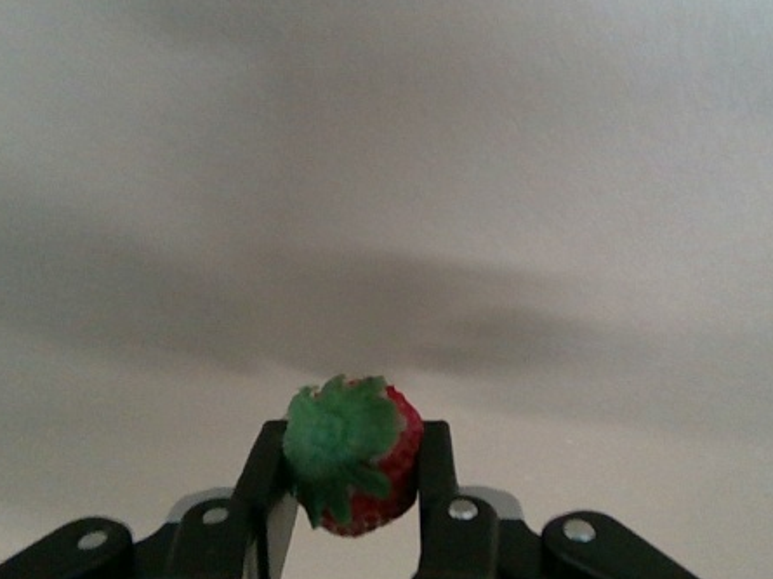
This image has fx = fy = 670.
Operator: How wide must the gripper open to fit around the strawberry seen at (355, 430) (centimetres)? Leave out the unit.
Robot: 3
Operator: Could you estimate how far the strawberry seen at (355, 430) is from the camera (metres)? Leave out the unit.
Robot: 0.14
